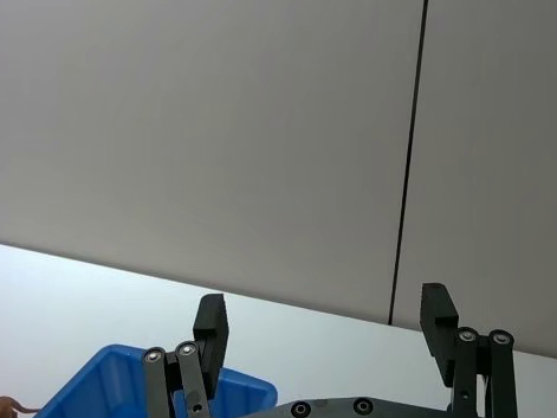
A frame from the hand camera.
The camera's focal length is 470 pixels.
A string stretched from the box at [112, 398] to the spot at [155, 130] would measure 0.31 m.
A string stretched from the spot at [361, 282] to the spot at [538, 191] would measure 0.23 m.
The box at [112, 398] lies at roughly 0.47 m from the camera.
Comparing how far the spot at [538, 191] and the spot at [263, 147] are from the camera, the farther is the spot at [263, 147].
